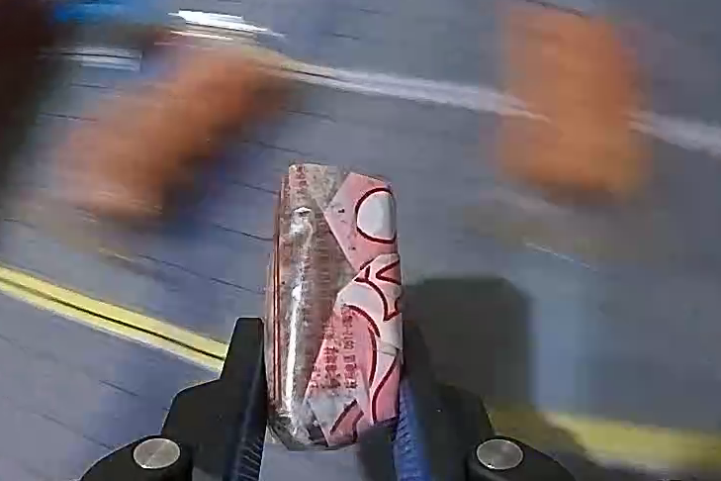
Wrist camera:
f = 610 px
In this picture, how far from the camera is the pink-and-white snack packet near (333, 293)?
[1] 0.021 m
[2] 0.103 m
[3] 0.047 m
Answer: [2]
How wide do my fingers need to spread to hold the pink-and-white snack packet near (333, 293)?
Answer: 0.023 m.
